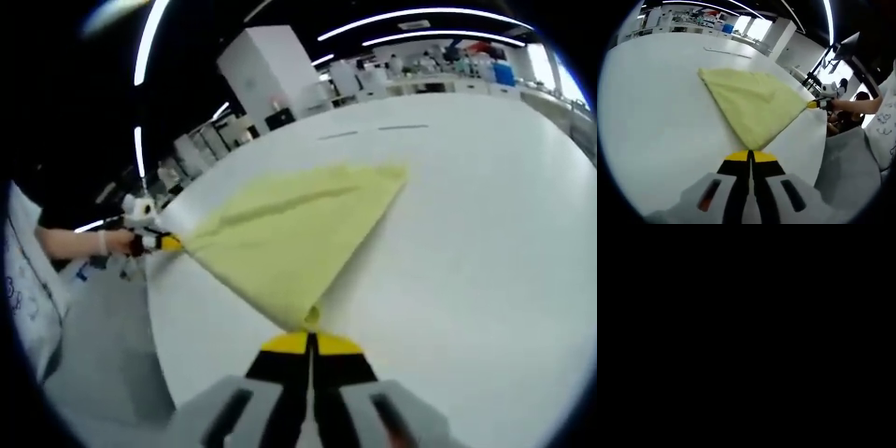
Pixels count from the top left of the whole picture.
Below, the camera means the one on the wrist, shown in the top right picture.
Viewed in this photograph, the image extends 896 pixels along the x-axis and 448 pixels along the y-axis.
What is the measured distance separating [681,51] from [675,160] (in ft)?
1.222

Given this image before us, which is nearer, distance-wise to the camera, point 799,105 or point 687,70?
point 687,70

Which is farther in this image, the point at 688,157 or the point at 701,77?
the point at 701,77

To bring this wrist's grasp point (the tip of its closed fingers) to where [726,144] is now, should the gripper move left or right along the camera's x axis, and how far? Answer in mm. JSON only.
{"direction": "left", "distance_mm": 30}

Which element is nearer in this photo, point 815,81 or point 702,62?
point 702,62

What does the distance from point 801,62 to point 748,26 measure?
12.888 feet

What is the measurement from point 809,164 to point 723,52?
1.739 feet

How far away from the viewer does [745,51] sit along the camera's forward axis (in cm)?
61.9

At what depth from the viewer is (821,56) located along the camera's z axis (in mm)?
3203

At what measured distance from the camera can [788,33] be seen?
124.54 inches

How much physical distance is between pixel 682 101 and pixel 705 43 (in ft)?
1.607

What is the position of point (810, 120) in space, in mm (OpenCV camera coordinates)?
(230, 41, 322)

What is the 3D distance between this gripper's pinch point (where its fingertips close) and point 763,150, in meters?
0.036

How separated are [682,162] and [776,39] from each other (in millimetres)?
4663

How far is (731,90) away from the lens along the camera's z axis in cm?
21.0

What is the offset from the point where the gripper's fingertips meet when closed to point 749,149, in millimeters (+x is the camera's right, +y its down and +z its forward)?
(2, 8, 14)

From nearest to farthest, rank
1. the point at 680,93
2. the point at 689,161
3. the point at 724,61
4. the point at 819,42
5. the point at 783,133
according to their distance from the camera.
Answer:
the point at 689,161
the point at 680,93
the point at 783,133
the point at 724,61
the point at 819,42

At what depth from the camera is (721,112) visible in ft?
0.537

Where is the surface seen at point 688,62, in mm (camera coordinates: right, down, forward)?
(-180, -137, 224)

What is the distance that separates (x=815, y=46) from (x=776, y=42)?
2.036 m

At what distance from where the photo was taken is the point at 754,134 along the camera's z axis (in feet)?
0.527

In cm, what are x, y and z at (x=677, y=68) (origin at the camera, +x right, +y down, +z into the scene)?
(-18.9, -10.8, 18.8)

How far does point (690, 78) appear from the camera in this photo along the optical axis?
0.185m

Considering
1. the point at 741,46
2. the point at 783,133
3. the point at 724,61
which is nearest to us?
the point at 783,133

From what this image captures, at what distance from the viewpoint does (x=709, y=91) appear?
185mm

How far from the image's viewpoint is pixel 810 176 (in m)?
0.141

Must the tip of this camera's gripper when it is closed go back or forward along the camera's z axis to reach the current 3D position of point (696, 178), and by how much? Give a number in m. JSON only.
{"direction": "back", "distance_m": 0.047}
